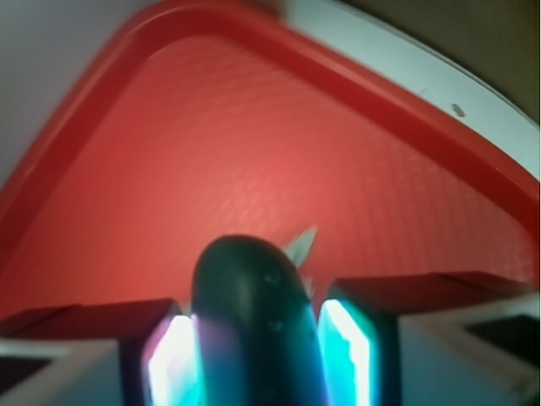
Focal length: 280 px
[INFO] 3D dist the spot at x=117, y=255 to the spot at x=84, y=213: 3.2 centimeters.
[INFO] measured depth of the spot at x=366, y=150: 14.7 centimeters.
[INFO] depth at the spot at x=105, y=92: 15.7 centimeters.
